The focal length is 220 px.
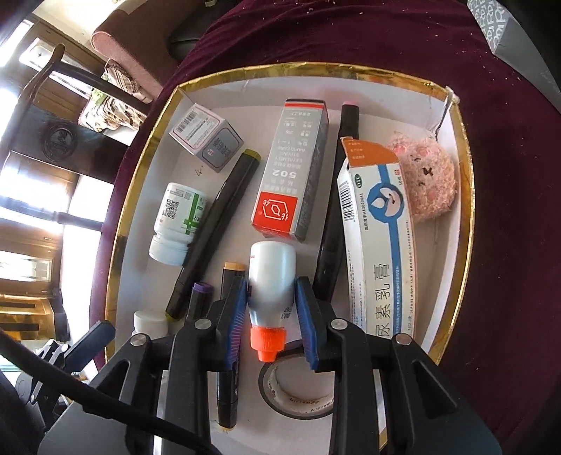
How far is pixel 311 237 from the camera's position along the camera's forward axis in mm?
127

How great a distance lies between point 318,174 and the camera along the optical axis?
12.9 centimetres

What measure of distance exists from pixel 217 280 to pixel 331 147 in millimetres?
117

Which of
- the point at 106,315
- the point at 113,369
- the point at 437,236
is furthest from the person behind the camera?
the point at 106,315

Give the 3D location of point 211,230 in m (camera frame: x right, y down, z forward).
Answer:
(-0.039, -0.001, 0.136)

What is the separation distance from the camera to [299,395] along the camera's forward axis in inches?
4.39

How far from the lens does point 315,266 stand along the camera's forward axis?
0.124m

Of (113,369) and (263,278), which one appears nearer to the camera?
(113,369)

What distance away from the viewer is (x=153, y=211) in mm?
156

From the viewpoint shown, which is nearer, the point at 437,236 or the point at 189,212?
the point at 437,236

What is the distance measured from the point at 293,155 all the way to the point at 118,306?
17.4 cm

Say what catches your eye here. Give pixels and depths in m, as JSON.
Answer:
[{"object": "black tape roll", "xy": [297, 388], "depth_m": 0.113}]

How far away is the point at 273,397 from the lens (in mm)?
106

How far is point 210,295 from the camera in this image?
0.454 feet

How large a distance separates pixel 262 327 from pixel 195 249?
2.59 inches

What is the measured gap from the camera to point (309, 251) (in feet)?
0.414

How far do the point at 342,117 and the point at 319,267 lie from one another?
0.325ft

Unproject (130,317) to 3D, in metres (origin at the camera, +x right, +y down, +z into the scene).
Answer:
(-0.123, 0.074, 0.148)
